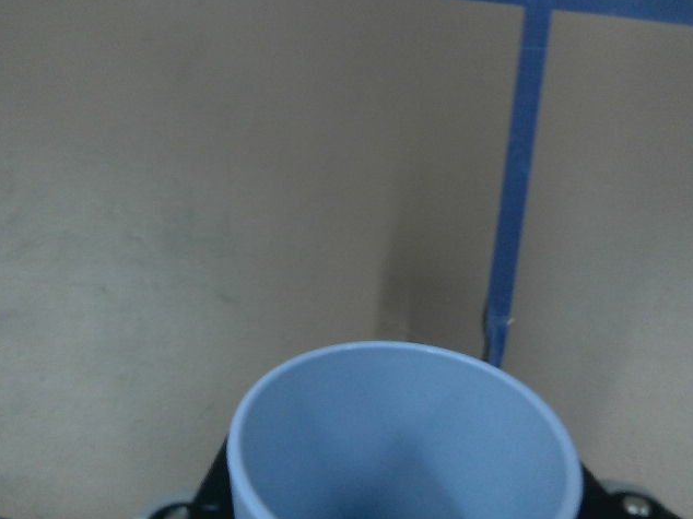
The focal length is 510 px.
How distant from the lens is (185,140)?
191 millimetres

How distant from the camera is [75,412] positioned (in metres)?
0.212

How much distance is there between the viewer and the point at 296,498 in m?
0.109

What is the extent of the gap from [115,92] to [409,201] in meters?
0.117

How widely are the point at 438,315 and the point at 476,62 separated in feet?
0.317

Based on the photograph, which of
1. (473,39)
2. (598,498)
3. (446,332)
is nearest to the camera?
(598,498)

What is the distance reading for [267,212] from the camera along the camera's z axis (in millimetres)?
196

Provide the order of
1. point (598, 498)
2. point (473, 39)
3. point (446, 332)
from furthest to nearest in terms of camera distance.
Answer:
point (446, 332), point (473, 39), point (598, 498)

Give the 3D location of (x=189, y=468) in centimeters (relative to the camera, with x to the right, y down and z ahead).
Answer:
(-6.7, 8.9, 21.6)

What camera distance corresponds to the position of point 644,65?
0.608 ft

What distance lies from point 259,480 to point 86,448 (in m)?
0.136

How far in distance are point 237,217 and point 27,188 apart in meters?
0.081

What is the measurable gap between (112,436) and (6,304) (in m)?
0.069

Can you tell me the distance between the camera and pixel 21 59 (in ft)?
0.608

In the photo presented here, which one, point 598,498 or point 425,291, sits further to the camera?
point 425,291

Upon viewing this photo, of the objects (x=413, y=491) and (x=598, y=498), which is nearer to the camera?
(x=598, y=498)

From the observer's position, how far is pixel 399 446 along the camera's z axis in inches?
5.76

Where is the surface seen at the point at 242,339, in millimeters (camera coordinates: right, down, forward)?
(-42, 32, 206)

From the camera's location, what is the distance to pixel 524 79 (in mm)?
187

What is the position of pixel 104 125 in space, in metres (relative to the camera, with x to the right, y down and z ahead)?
(-0.090, -0.050, 0.190)

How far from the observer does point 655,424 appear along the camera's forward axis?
0.695 ft

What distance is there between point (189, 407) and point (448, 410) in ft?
0.386

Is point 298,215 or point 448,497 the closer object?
point 448,497
